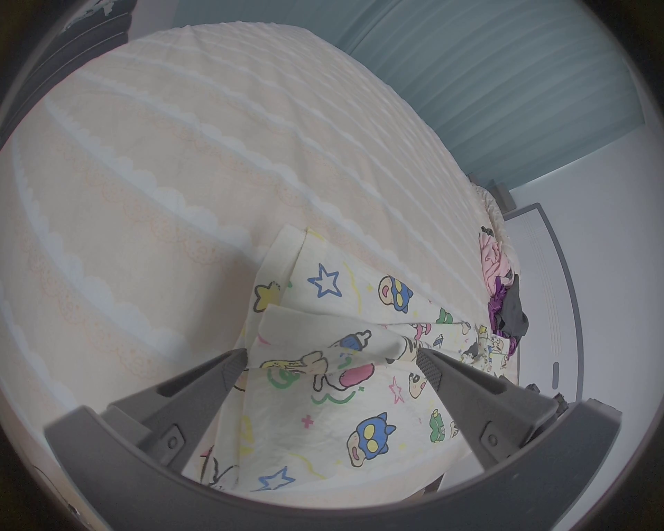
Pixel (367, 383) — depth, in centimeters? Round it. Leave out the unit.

12

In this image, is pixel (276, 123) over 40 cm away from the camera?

no

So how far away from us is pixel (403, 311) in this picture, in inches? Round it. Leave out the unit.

7

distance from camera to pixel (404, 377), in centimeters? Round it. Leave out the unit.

15

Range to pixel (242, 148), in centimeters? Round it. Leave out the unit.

14

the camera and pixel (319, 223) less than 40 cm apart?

yes

